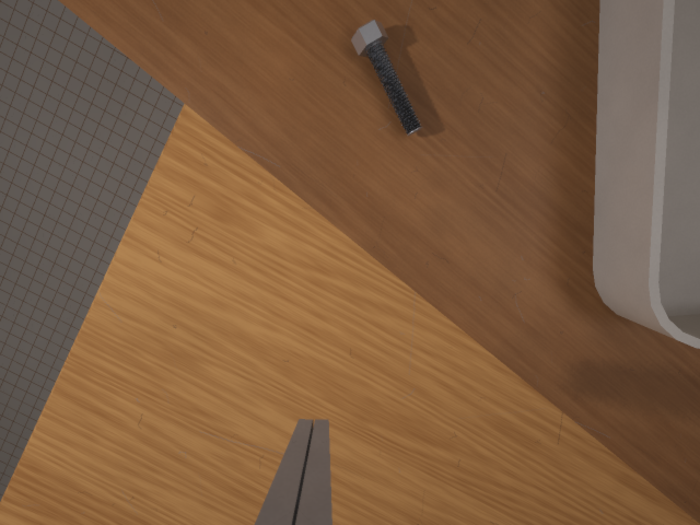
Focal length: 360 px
### Does the bolt at [384, 70] fall at a range of less than 30 cm from the camera?
1: No 2: Yes
2

### Need depth of pixel [591, 412] from the camera.
1: 19 cm 2: 10 cm
1

### how far away is pixel [679, 473] from the camera in this shot
1: 11 cm 2: 19 cm 3: 32 cm 4: 54 cm
2

### Length of the straight line joining the bolt at [384, 70] and pixel [476, 391]?
1: 29 cm 2: 55 cm 3: 101 cm 4: 16 cm
4

### Nearer to camera: pixel [476, 391], or pixel [127, 119]?
1: pixel [476, 391] 2: pixel [127, 119]
1

### what's the real distance pixel [591, 412] to pixel [679, 473]
1: 6 cm 2: 4 cm
1

